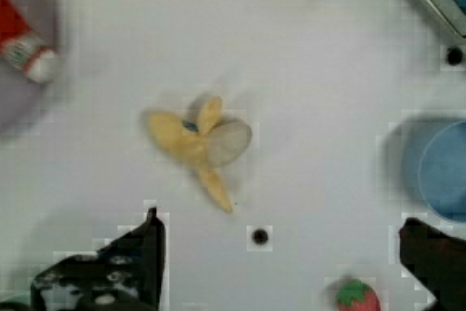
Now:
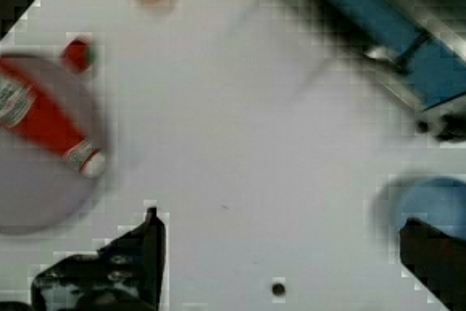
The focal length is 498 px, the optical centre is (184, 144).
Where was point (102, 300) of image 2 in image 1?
on the gripper
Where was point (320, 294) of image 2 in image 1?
out of view
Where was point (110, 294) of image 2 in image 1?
on the gripper
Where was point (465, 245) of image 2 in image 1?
on the gripper
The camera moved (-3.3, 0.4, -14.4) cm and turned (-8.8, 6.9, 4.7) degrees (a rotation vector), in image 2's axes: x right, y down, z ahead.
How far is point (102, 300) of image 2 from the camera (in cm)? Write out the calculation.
Same point in image 1: it moves with the camera, so can't triangulate
Depth by eye: about 10.1 cm
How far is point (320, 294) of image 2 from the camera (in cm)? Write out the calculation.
Same point in image 1: out of view, so can't triangulate
Depth by eye: about 68.5 cm
